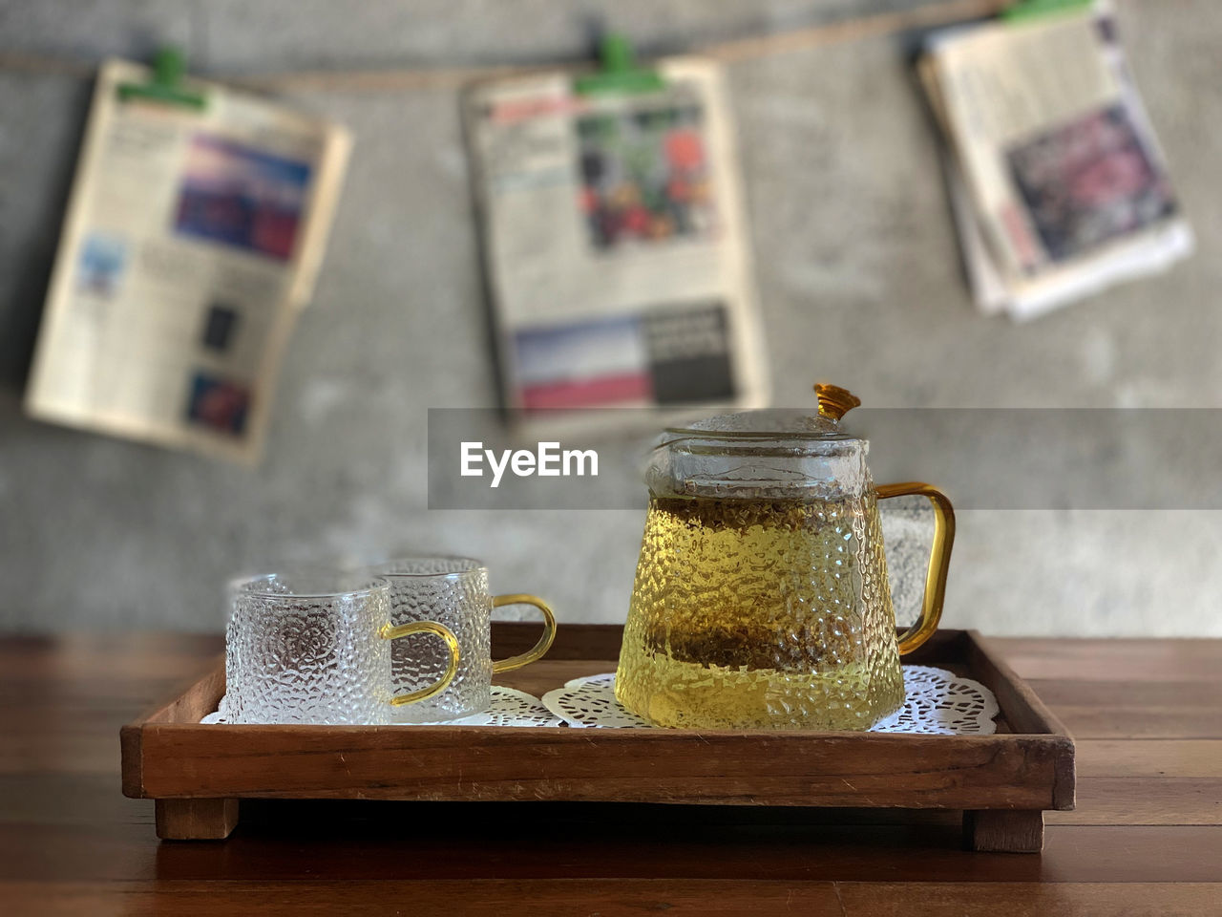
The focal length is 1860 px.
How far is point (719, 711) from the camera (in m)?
0.785
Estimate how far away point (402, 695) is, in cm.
82.3
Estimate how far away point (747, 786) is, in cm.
75.3
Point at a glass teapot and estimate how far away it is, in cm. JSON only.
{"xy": [770, 579], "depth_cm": 79.0}
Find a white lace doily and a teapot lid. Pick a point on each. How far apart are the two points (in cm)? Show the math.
White lace doily: at (916, 713), depth: about 84.2 cm
Teapot lid: at (765, 455), depth: about 80.6 cm
Difference across the image: about 13.7 cm
Depth difference = 84.2 - 80.6 = 3.6 cm
Total distance = sqrt(difference across the image^2 + depth difference^2) = sqrt(13.7^2 + 3.6^2) = 14.2 cm
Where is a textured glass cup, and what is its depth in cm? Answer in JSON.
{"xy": [321, 650], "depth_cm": 79.1}
